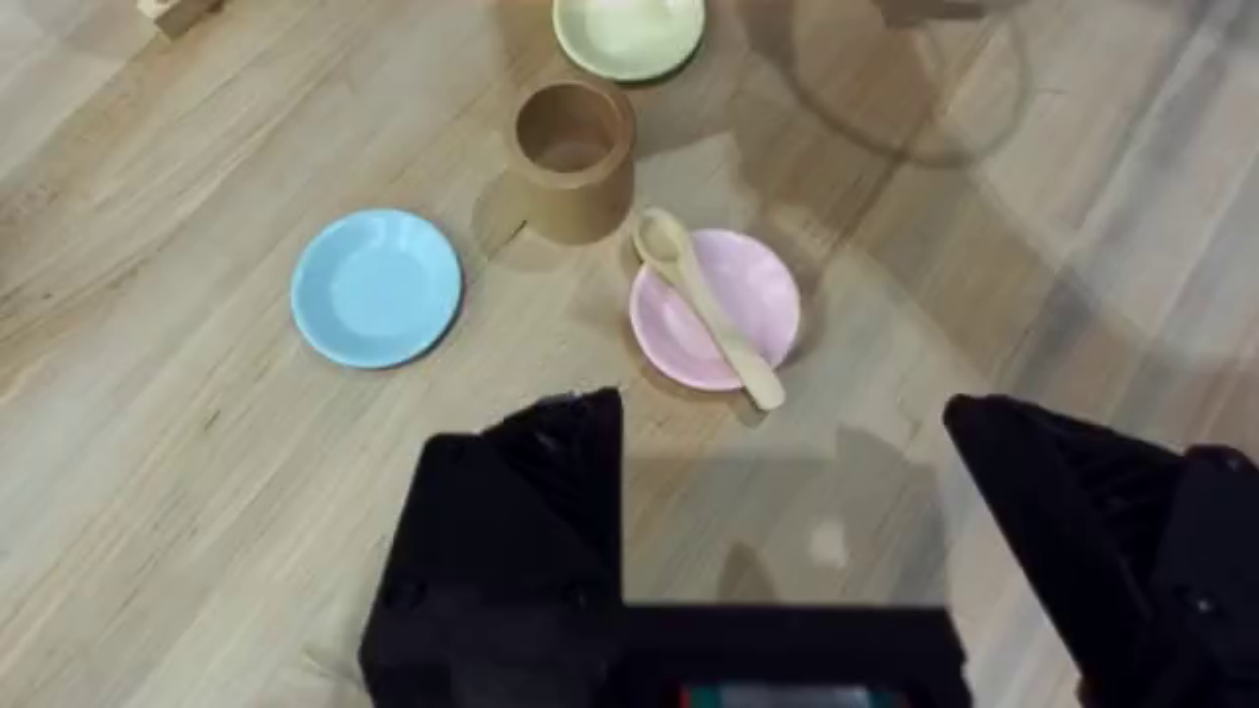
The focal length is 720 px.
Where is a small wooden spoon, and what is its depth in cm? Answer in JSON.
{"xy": [661, 236], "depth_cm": 33.8}
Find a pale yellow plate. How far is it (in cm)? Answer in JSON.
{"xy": [626, 38], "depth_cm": 38.1}
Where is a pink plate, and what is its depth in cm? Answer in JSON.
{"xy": [744, 272], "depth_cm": 34.3}
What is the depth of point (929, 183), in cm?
36.3
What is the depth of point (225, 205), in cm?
35.9
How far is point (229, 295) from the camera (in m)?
0.346
